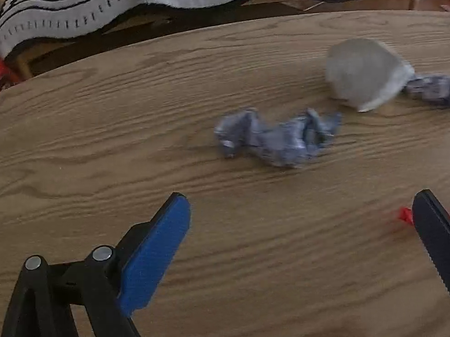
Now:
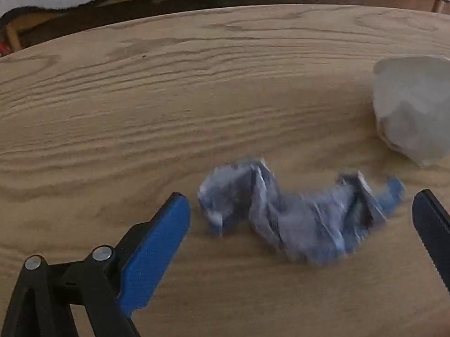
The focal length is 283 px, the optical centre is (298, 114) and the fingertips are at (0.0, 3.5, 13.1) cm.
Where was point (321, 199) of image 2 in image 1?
[287, 122]
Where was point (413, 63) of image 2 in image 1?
[347, 44]
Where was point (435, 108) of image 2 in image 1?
[361, 70]
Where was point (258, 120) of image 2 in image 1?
[251, 94]
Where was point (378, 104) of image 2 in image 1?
[328, 74]
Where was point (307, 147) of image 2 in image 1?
[285, 107]
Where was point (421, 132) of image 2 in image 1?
[354, 86]
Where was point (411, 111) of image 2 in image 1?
[346, 74]
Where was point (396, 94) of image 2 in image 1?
[338, 65]
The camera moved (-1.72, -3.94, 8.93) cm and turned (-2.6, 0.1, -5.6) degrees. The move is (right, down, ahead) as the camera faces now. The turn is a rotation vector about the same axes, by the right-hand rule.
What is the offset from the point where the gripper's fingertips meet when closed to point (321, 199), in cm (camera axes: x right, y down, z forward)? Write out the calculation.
Match in image 1: (287, 122)
Lens distortion: small
Without the rotation = (287, 122) rotated by (2.6, -0.1, 5.6) degrees = (286, 108)
Parallax in y = 108 - 199 = -91 px
Pixels from centre = 108 - 114 = -6 px
Depth = (focal length * move down - pixels from centre * move ahead) / parallax = (283 * (-3.94) - (-6) * 8.93) / (-91) = (-1115.02 - (-53.58)) / (-91) = -1061.44 / (-91) = 11.7 cm
Right of the camera ≈ 1.0 cm
Down from the camera ≈ 3.7 cm
From the fingertips = (right, down, depth) - fingertips = (1.0, 3.7, 11.7) - (0.0, 3.5, 13.1) = (1.0, 0.2, -1.4) cm
If I closed now, would that point be between the fingertips? yes
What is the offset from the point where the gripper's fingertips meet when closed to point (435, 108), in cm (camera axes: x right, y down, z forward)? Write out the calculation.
Match in image 1: (361, 70)
Lens distortion: too large to triangulate
Estimated depth ≈ 13.7 cm
Right of the camera ≈ 7.3 cm
Down from the camera ≈ -0.3 cm
From the fingertips = (right, down, depth) - fingertips = (7.3, -0.3, 13.7) - (0.0, 3.5, 13.1) = (7.3, -3.8, 0.6) cm
If I closed now, would that point be between the fingertips? no
